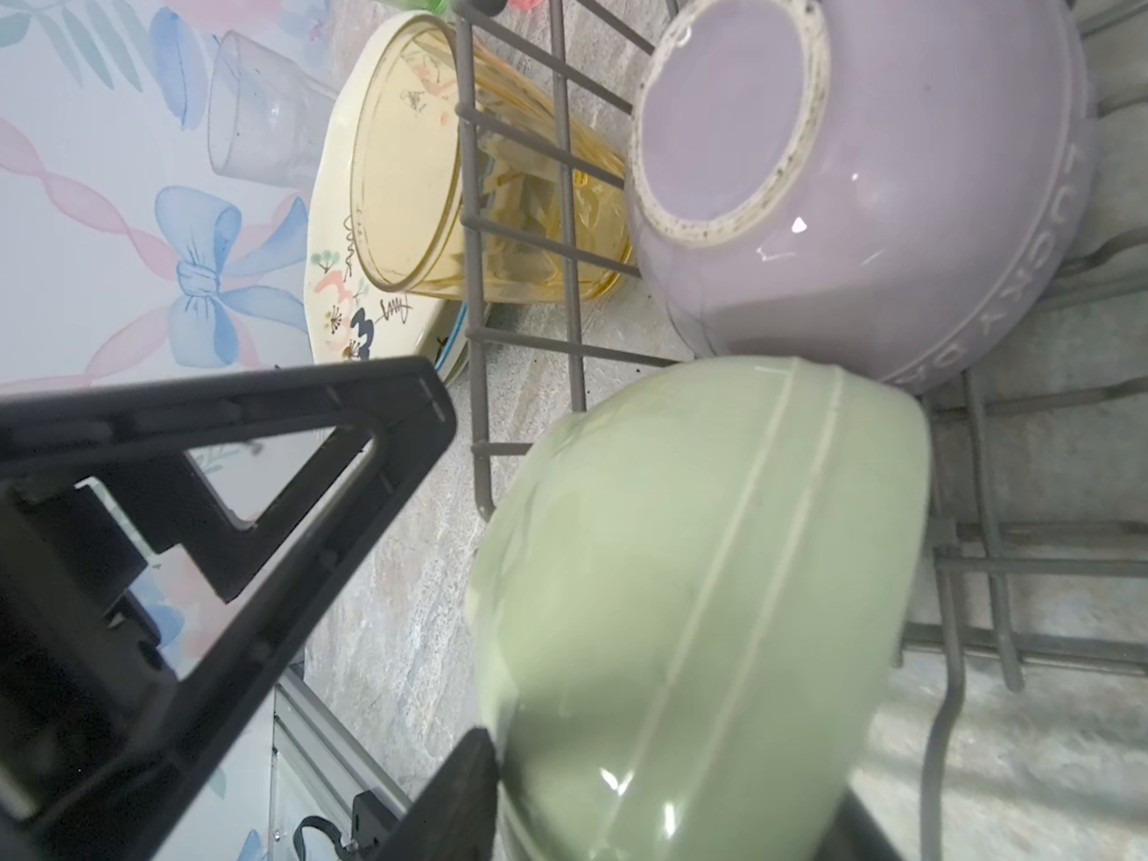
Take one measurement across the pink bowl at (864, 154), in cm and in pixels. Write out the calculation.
Real span ≈ 9.8 cm
Edge pixels: (637, 100), (1091, 178)
Span in the image = √((1091 - 637)² + (178 - 100)²) = 461 px
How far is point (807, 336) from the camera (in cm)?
13.1
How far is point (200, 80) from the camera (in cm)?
50.8
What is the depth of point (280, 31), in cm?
55.0
